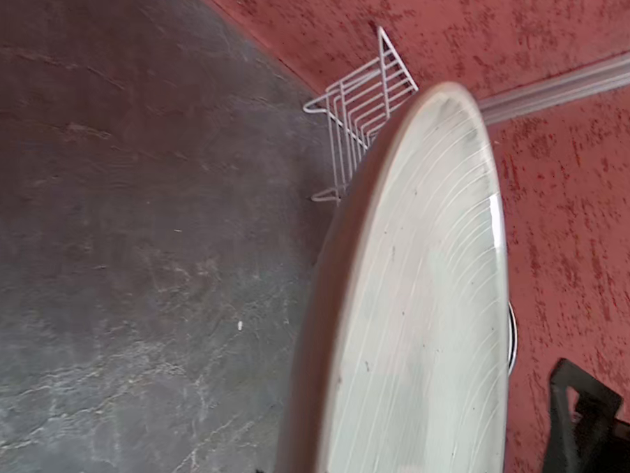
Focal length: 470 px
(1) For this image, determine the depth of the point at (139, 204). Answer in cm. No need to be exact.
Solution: ~31 cm
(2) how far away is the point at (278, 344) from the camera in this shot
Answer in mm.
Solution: ~449 mm
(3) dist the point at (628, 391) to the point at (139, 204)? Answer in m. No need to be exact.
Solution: ~0.73 m
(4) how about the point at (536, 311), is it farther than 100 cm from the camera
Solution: no
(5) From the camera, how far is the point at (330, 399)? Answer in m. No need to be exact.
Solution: ~0.08 m
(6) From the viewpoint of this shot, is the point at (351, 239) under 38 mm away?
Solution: no
